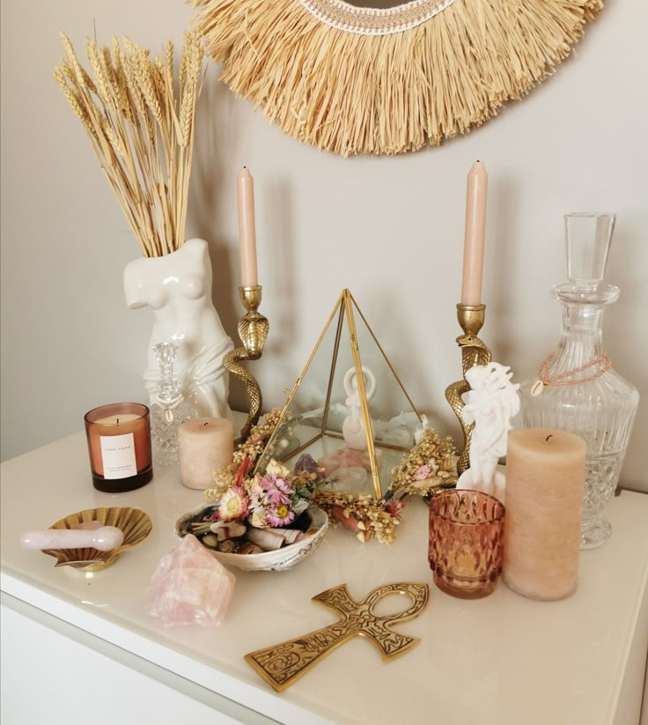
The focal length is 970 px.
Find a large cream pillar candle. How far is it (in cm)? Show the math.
Pixel: (542, 513)
Opposite edges: (541, 597), (546, 430)
Size in the image = sqrt((546 - 541)^2 + (597 - 430)^2) = 167 px
Real size: about 13.0 cm
Distance = focal length * real size / size in the image = 970 * 13.0 / 167 = 75.5 cm
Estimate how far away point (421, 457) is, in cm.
90.4
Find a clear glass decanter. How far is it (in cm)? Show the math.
Pixel: (585, 373)
Opposite edges: (580, 214), (593, 547)
Size in the image = sqrt((593 - 580)^2 + (547 - 214)^2) = 333 px
Real size: about 28.5 cm
Distance = focal length * real size / size in the image = 970 * 28.5 / 333 = 83.0 cm
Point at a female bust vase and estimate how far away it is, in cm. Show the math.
Pixel: (184, 321)
Opposite edges: (163, 256), (216, 417)
Size in the image = sqrt((216 - 163)^2 + (417 - 256)^2) = 169 px
Real size: about 18.0 cm
Distance = focal length * real size / size in the image = 970 * 18.0 / 169 = 103.3 cm
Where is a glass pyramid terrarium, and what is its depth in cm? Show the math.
Pixel: (346, 409)
Opposite edges: (344, 491), (348, 291)
Size in the image = sqrt((348 - 344)^2 + (491 - 291)^2) = 200 px
Real size: about 18.6 cm
Distance = focal length * real size / size in the image = 970 * 18.6 / 200 = 90.2 cm
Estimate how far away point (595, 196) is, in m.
0.89
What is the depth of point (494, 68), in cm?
87.6
